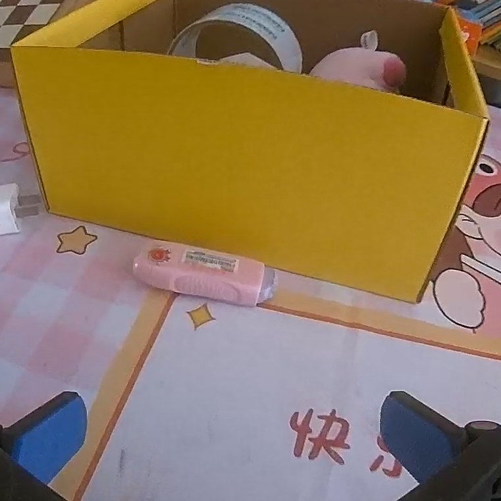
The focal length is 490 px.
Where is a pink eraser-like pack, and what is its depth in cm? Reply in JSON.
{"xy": [204, 267], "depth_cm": 25.1}
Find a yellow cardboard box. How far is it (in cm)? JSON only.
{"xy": [248, 165], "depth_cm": 22.9}
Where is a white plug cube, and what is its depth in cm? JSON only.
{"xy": [0, 211], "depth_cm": 27.7}
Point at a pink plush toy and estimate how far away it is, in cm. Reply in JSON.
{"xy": [360, 70], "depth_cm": 30.9}
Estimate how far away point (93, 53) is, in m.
0.209
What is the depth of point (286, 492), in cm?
19.0
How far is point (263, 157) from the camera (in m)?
0.223
